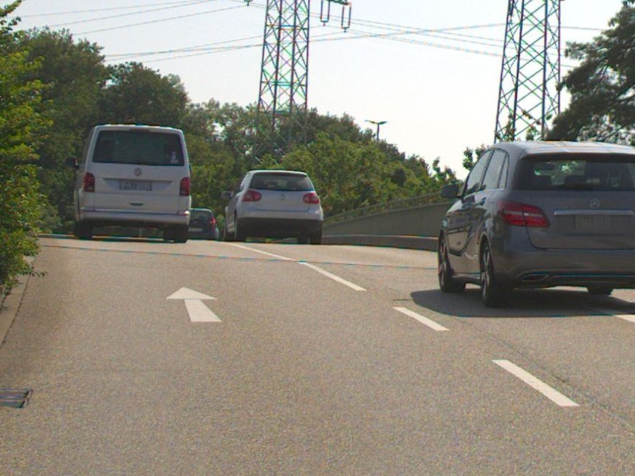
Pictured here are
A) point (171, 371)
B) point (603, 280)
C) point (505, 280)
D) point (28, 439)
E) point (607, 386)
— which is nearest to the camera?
point (28, 439)

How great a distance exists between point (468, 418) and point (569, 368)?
124 inches

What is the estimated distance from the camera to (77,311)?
2204 centimetres

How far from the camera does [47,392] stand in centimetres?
1543

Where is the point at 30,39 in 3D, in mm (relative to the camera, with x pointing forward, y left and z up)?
(22978, 2562, 1765)

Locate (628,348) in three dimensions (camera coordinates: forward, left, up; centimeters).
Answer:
(1857, -226, -81)

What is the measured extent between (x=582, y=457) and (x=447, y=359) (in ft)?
17.9

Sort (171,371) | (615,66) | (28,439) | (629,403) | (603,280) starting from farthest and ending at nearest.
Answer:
(615,66), (603,280), (171,371), (629,403), (28,439)

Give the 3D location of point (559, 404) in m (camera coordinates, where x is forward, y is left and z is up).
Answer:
(14.64, -1.39, -0.95)

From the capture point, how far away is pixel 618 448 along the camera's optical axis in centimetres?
1259

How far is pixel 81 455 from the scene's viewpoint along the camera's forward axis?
1246 centimetres

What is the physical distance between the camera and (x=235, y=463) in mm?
12014

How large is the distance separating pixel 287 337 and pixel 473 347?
1635 mm

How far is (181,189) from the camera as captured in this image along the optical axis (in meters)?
42.2

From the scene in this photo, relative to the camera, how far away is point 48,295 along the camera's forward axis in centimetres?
2414

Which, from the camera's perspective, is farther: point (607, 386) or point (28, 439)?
point (607, 386)

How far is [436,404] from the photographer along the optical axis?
14.6 metres

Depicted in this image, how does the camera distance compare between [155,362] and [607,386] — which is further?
[155,362]

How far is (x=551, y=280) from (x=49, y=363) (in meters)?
6.18

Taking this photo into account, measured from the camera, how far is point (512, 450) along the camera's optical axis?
12.6 meters

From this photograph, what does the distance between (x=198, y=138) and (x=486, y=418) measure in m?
28.6

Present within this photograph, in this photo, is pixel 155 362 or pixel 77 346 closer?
pixel 155 362

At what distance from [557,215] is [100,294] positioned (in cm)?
477
